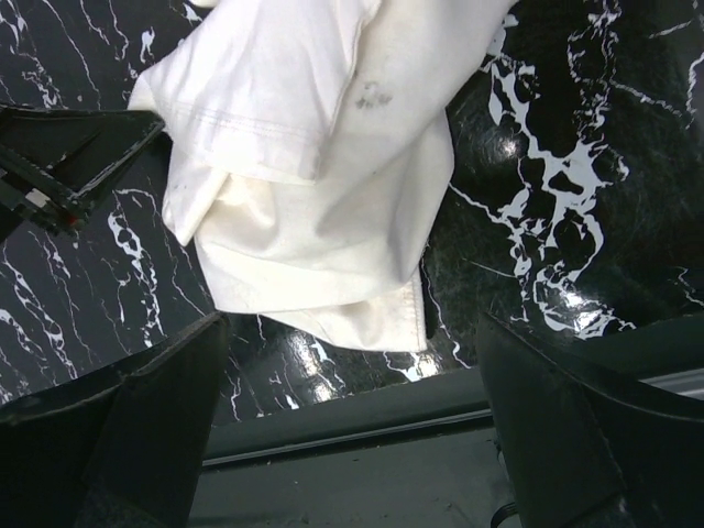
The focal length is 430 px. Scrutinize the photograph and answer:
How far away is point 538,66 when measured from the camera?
21.7cm

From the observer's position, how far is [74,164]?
0.840 ft

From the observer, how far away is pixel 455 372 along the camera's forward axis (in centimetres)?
28.3

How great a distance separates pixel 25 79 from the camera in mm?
345

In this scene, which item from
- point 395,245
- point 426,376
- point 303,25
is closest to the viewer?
point 303,25

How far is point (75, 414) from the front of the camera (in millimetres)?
69

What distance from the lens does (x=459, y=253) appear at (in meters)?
0.259

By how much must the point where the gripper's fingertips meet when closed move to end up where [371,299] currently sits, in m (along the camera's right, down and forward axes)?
(0.011, 0.000, 0.119)

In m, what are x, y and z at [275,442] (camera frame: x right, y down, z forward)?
(-0.068, 0.146, 0.360)

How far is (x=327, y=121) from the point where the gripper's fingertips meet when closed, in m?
0.095

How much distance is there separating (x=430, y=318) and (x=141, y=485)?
210mm

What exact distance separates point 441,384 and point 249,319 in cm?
15.1

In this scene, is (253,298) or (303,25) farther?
(253,298)

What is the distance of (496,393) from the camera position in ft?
0.423

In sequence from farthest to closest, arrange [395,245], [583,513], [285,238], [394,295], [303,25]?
[394,295] > [395,245] > [285,238] > [303,25] > [583,513]

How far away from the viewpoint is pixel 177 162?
24.6 centimetres

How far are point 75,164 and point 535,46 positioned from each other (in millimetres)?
267

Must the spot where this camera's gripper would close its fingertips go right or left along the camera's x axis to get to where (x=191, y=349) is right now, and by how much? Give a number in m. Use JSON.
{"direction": "left", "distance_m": 0.043}

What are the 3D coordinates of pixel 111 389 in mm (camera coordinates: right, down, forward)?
(-47, 23, 82)

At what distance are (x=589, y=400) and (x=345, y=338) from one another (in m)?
0.207

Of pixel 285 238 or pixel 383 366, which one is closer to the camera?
pixel 285 238

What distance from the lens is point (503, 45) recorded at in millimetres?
220

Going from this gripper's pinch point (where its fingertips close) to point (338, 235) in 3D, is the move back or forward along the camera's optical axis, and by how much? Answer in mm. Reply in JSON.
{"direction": "forward", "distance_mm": 65}

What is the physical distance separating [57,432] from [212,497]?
401 millimetres

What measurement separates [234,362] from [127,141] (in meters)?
0.181

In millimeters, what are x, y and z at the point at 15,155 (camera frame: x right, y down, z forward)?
(-186, -62, 232)

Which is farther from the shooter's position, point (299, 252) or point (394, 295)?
point (394, 295)
